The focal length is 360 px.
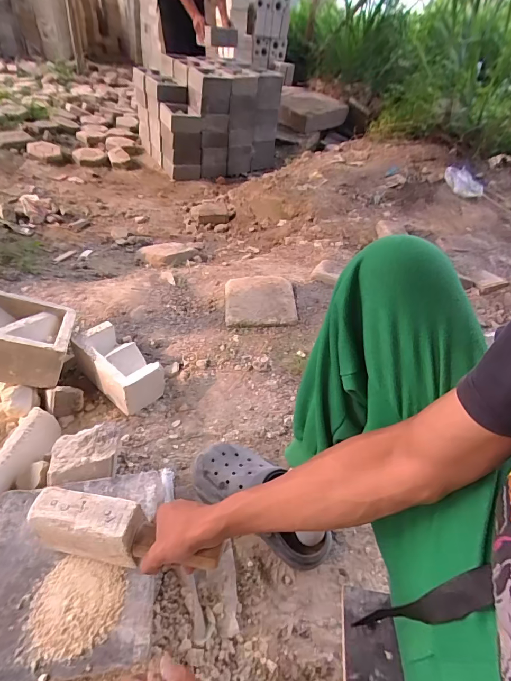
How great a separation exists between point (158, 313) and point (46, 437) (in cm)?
45.1

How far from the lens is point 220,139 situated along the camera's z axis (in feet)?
7.63

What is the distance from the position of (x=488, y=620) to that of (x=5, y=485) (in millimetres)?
678

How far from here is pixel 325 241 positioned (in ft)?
4.61

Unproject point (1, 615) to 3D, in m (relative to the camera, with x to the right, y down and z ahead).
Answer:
(-0.331, 0.358, 0.466)

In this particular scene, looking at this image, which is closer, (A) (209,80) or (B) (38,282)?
(B) (38,282)

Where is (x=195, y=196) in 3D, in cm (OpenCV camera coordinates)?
(-36.6, -87.8, 217.9)

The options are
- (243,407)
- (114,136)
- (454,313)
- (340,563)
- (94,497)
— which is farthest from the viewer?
(114,136)

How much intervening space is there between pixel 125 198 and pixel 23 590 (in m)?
1.93

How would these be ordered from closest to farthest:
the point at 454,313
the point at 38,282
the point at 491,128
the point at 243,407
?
the point at 454,313
the point at 243,407
the point at 38,282
the point at 491,128

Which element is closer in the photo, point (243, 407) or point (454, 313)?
point (454, 313)

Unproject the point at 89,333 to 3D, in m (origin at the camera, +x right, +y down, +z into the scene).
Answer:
(-0.373, -0.016, 0.805)

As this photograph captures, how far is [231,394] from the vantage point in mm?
837

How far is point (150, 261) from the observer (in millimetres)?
1421

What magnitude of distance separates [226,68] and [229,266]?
1.55 m

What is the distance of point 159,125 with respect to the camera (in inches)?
78.99

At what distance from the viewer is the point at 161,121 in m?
2.00

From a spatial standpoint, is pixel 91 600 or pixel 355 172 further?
pixel 355 172

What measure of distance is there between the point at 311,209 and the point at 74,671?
5.236 ft

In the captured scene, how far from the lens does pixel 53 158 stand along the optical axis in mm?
2069

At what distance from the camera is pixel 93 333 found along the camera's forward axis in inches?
31.78

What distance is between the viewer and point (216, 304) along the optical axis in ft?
3.46

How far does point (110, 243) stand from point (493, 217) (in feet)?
5.76
